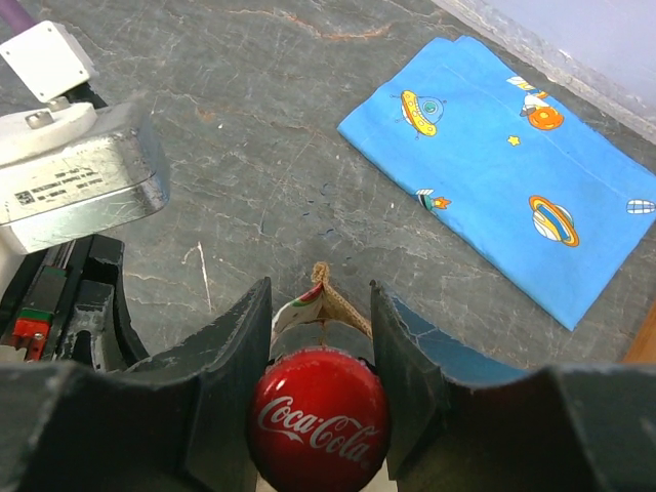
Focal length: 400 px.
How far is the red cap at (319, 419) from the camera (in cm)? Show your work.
Actual size ≈ 3.1 cm
Edges: (250, 419), (387, 419)
Apparent size = 387 − 250 = 137 px
Depth = focal length × actual size ÷ apparent size = 400 × 3.1 ÷ 137 = 9.1 cm
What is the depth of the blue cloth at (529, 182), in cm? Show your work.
Actual size ≈ 28.4 cm
Edges: (400, 72), (623, 262)
Apparent size = √((623 − 400)² + (262 − 72)²) = 293 px
Depth = focal length × actual size ÷ apparent size = 400 × 28.4 ÷ 293 = 38.8 cm
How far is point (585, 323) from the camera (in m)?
0.361
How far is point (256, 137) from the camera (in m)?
0.402
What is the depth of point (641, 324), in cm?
36.2
